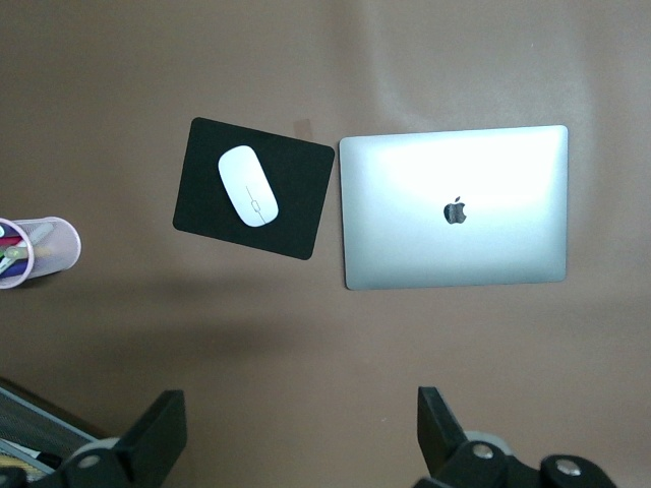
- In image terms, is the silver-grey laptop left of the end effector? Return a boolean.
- false
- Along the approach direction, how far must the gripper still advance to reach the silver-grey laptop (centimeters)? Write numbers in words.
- thirty-eight centimetres
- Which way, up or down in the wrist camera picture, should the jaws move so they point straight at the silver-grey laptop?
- up
